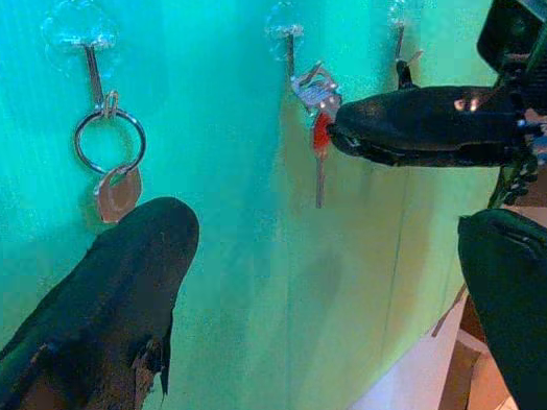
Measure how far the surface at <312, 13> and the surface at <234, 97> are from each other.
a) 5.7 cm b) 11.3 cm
a)
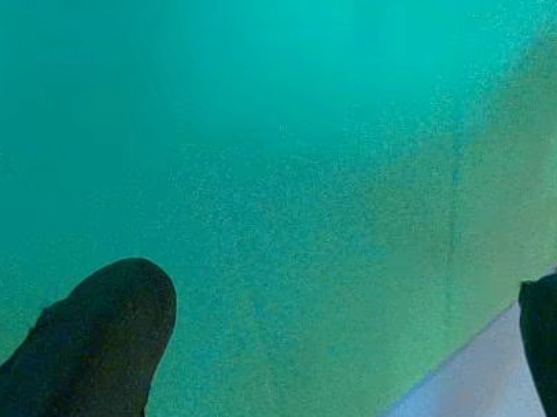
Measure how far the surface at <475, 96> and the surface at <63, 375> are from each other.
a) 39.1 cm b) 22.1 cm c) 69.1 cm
b)
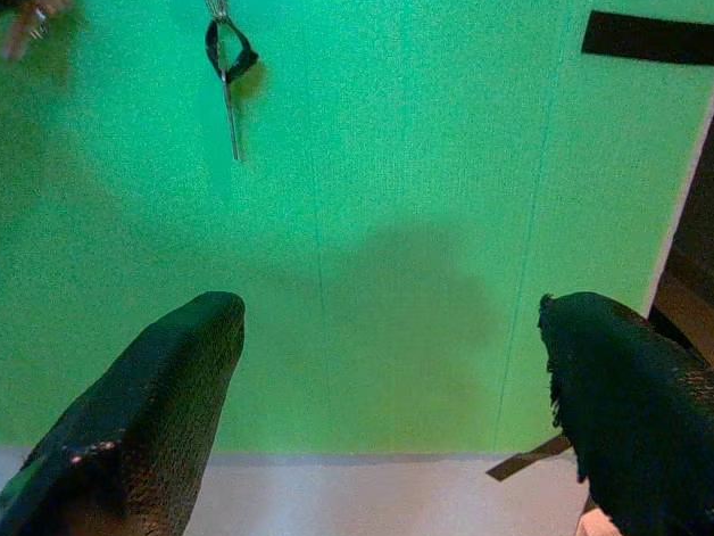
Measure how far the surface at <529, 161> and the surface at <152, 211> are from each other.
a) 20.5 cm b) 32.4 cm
a)
